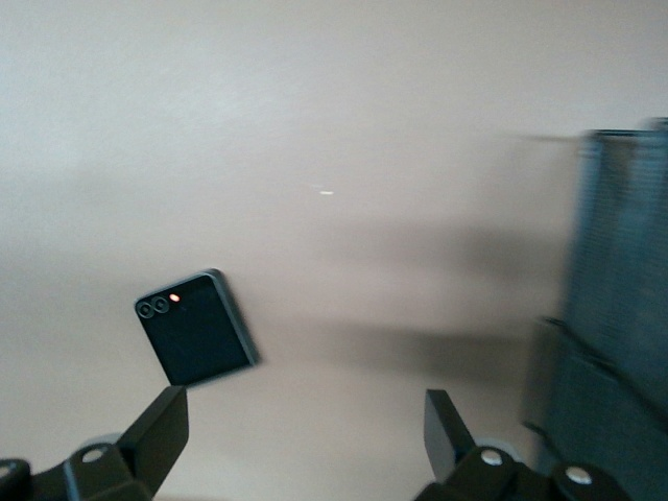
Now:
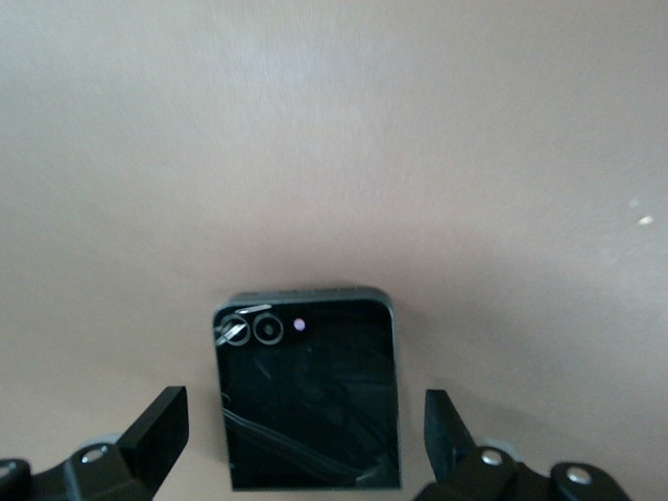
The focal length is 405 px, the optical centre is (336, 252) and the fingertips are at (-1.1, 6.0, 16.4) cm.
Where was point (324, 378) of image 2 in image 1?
[194, 320]
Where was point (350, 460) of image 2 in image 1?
[226, 357]
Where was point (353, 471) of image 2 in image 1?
[225, 361]
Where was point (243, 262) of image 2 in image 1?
[139, 273]
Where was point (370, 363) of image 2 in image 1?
[213, 307]
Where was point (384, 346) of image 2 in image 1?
[216, 296]
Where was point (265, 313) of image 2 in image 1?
[156, 296]
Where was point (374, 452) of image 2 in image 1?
[231, 349]
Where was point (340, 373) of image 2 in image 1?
[202, 316]
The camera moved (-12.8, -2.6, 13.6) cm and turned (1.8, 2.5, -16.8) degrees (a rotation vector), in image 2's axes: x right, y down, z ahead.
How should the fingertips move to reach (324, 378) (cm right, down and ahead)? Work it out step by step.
Same point in image 1: (194, 320)
Lens distortion: small
Corrected for the turn = (194, 320) rotated by (-1.8, -2.5, 16.8) degrees = (158, 287)
Parallax in x = 158 - 324 = -166 px
Pixels from centre = 158 - 336 = -178 px
Depth = (focal length × move right - pixels from centre × move ahead) / parallax = (405 × (-12.8) - (-178) × 13.6) / (-166) = (-5184 - (-2420.8)) / (-166) = -2763.2 / (-166) = 16.6 cm
Right of the camera = (x - centre x) × depth / focal length = (324 - 336) × 16.6 / 405 = -0.5 cm
Down from the camera = (y - centre y) × depth / focal length = (378 - 252) × 16.6 / 405 = 5.2 cm
From the fingertips = (right, down, depth) - fingertips = (-0.5, 5.2, 16.6) - (-1.1, 6.0, 16.4) = (0.6, -0.8, 0.2) cm
Between the fingers? yes
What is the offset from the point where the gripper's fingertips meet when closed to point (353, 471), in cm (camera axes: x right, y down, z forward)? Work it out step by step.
Same point in image 1: (225, 361)
Lens distortion: small
Corrected for the turn = (225, 361) rotated by (-1.8, -2.5, 16.8) degrees = (176, 336)
Parallax in x = 176 - 353 = -177 px
Pixels from centre = 176 - 336 = -160 px
Depth = (focal length × move right - pixels from centre × move ahead) / parallax = (405 × (-12.8) - (-160) × 13.6) / (-177) = (-5184 - (-2176)) / (-177) = -3008 / (-177) = 17.0 cm
Right of the camera = (x - centre x) × depth / focal length = (353 - 336) × 17.0 / 405 = 0.7 cm
Down from the camera = (y - centre y) × depth / focal length = (471 - 252) × 17.0 / 405 = 9.2 cm
From the fingertips = (right, down, depth) - fingertips = (0.7, 9.2, 17.0) - (-1.1, 6.0, 16.4) = (1.8, 3.2, 0.6) cm
Between the fingers? no
